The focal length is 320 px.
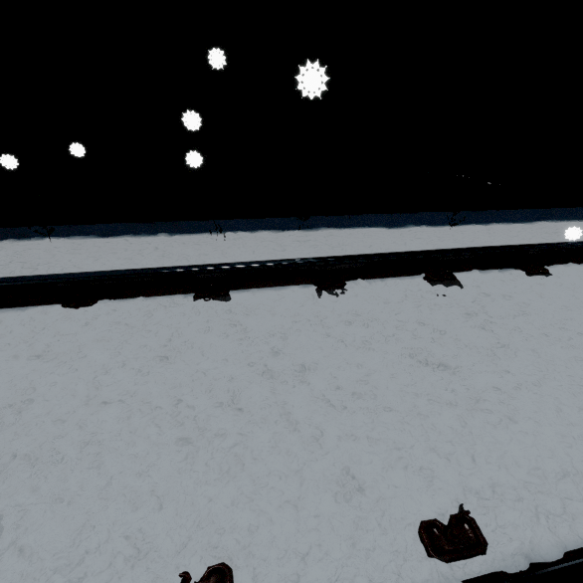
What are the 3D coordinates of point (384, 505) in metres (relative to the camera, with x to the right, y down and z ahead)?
(0.37, 0.86, 1.23)

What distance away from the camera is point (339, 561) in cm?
106

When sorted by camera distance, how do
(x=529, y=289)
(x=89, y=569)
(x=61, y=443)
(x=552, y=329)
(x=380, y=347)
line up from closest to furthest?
(x=89, y=569) → (x=61, y=443) → (x=380, y=347) → (x=552, y=329) → (x=529, y=289)

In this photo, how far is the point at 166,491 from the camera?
1258mm

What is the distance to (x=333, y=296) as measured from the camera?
96.5 inches

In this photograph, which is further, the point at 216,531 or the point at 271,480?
the point at 271,480

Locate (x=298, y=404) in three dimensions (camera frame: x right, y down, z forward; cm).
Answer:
(4, 59, 164)

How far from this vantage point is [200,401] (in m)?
1.65

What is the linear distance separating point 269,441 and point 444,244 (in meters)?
2.77

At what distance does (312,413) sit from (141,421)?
83cm

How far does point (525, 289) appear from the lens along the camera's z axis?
8.55 ft

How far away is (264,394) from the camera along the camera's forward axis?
5.53ft

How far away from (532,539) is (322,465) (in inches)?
31.7

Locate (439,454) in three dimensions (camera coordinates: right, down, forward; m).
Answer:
(0.67, 0.74, 1.40)

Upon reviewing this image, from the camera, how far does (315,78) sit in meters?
1.62

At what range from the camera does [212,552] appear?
1.09 m

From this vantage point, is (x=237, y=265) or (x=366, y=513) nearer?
(x=366, y=513)

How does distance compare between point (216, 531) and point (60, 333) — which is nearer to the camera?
point (216, 531)

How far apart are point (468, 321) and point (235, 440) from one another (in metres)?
1.79

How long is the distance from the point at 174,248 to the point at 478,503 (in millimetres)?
2975

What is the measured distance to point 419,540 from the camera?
113 cm

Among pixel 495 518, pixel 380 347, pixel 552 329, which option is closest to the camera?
pixel 495 518

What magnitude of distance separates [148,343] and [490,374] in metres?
2.07
